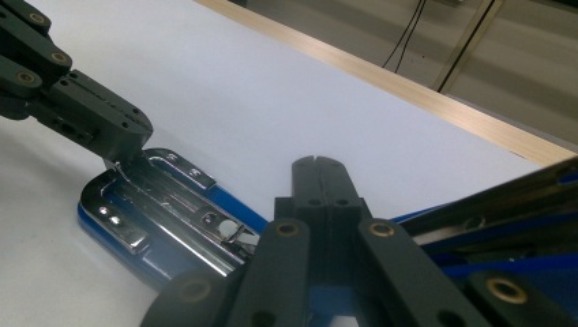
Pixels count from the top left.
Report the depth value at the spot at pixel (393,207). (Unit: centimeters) Roughly 18.8 cm.
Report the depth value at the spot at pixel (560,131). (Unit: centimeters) Roughly 119.5 cm.
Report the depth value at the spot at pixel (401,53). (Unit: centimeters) Roughly 126.2 cm.
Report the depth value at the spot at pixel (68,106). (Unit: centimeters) Roughly 12.0 cm.
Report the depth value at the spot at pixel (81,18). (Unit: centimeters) Roughly 29.3 cm.
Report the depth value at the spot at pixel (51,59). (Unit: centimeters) Roughly 12.1 cm.
